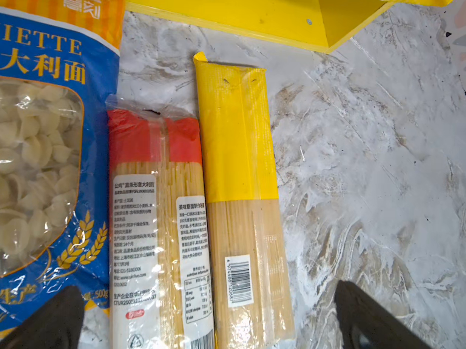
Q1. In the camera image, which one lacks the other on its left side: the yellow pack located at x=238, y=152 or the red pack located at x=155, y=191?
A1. the red pack

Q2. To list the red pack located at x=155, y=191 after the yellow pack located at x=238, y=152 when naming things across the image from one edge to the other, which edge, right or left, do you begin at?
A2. right

